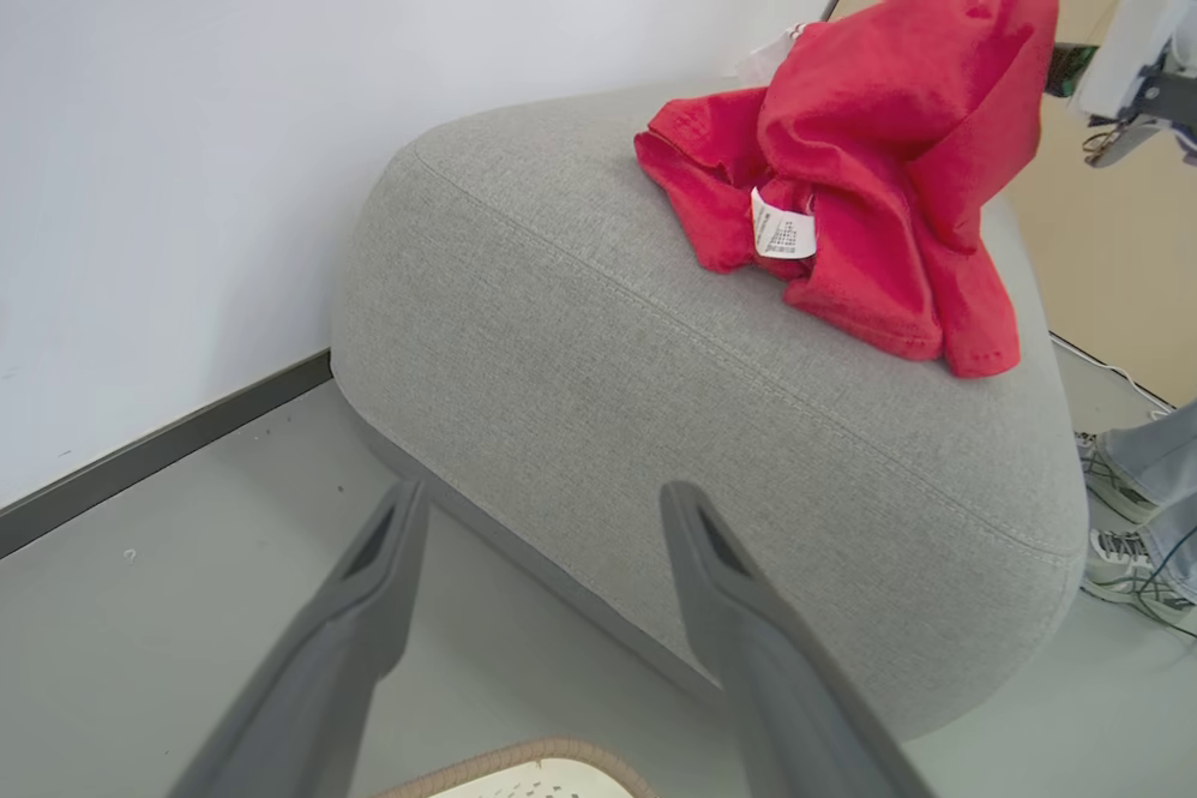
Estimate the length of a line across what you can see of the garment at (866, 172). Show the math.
Actual size ≈ 21.3 cm
Opposite edges: (635, 147), (1002, 188)
Apparent size = √((1002 - 635)² + (188 - 147)²) = 369 px
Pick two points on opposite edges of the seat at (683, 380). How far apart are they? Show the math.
Actual size ≈ 50.4 cm
Opposite edges: (346, 248), (1086, 539)
Apparent size = √((1086 - 346)² + (539 - 248)²) = 795 px
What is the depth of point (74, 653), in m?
0.403
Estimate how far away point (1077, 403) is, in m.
1.282
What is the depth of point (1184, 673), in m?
0.780
